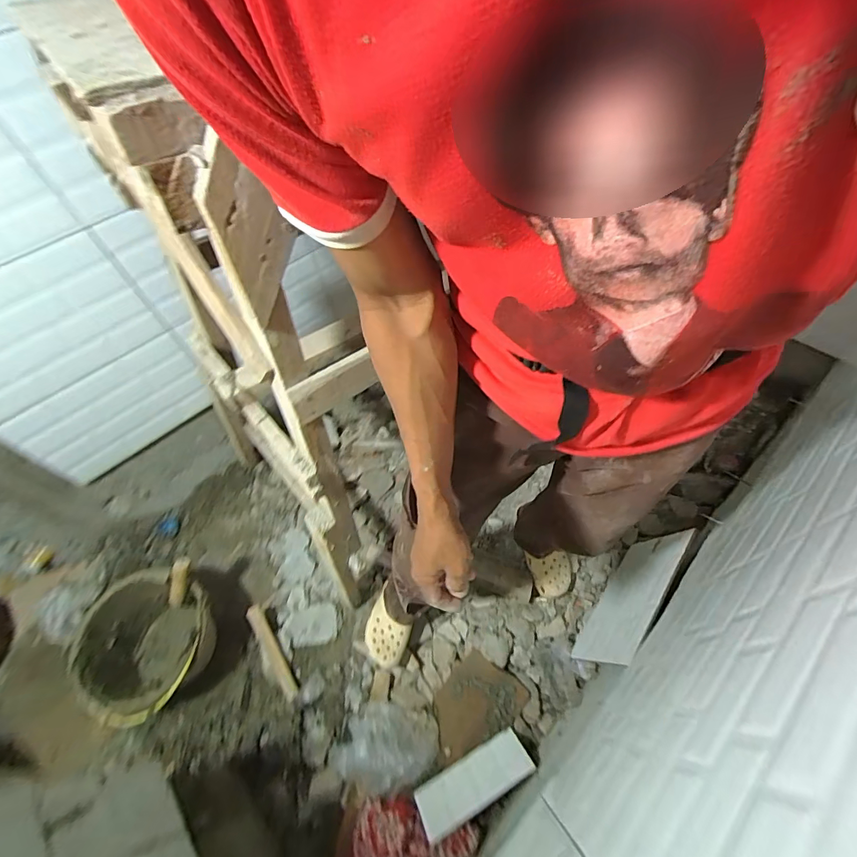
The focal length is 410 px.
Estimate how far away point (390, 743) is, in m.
0.88
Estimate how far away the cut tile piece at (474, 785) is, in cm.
89.6
